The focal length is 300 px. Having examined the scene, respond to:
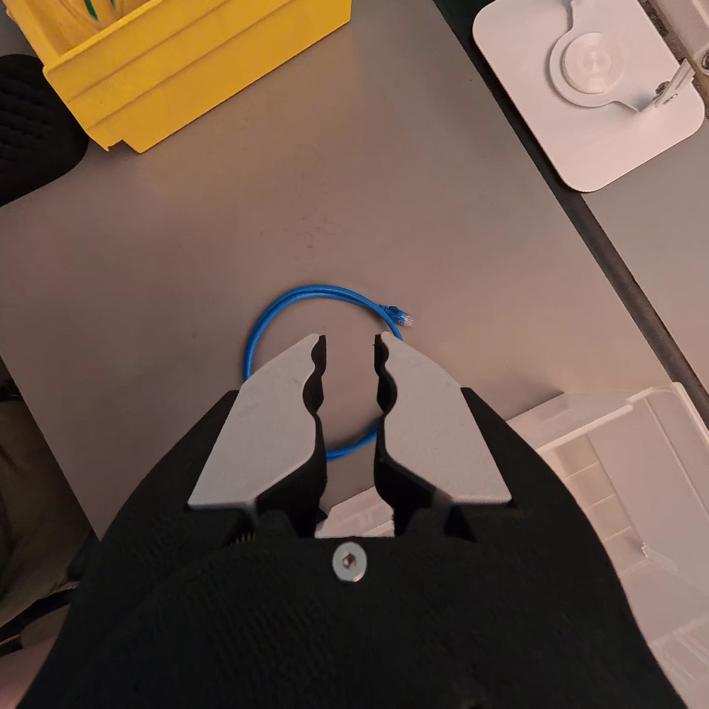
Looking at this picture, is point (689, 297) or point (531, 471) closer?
point (531, 471)

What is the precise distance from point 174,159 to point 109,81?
0.076m

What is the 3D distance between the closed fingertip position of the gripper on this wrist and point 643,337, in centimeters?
33.5

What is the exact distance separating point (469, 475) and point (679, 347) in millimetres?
385

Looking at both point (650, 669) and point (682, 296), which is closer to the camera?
point (650, 669)

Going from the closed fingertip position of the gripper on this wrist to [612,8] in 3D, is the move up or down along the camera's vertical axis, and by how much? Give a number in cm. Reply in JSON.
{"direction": "up", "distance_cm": 35.0}

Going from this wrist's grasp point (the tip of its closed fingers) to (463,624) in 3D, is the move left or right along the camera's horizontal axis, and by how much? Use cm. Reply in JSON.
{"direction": "right", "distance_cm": 1.7}

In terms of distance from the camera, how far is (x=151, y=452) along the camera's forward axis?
300 mm

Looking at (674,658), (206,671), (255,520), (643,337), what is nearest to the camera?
(206,671)

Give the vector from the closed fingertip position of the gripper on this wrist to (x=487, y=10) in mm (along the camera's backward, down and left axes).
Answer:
(-167, -354, -141)

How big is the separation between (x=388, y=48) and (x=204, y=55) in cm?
18.7

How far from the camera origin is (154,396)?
30.2 cm

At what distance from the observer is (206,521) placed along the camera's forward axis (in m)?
0.060

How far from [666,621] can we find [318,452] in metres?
0.377

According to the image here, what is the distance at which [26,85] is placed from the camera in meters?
0.295

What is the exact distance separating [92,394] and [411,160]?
1.336 ft

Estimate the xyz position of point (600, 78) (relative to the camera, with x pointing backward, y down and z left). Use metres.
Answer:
(-0.303, -0.281, -0.250)

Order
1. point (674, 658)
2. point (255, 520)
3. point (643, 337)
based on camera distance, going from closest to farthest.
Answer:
point (255, 520), point (674, 658), point (643, 337)

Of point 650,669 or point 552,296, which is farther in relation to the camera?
point 552,296

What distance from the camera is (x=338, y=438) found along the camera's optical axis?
30.0 cm

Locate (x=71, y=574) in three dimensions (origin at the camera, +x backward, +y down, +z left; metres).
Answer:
(-0.422, 0.312, 0.402)

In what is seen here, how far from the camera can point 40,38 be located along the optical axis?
0.262 metres

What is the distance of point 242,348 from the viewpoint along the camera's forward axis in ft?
0.997

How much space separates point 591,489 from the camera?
0.969 ft

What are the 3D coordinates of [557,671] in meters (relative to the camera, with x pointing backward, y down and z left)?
(-0.039, 0.042, -0.027)

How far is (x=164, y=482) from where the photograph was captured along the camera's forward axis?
0.067 m
